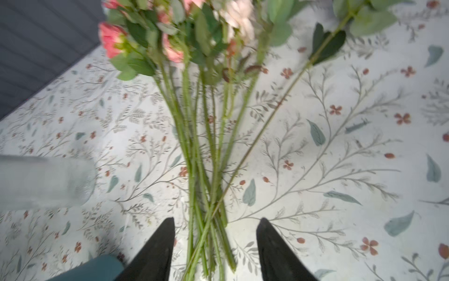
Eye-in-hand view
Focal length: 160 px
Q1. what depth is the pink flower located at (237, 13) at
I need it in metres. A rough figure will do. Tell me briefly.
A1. Maybe 0.22 m.

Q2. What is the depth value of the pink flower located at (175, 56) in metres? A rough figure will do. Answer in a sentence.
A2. I'd estimate 0.29 m.

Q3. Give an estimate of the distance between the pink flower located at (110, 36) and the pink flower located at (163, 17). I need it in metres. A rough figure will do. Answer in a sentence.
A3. My estimate is 0.16 m.

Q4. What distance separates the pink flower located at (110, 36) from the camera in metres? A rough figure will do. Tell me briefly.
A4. About 0.33 m from the camera.

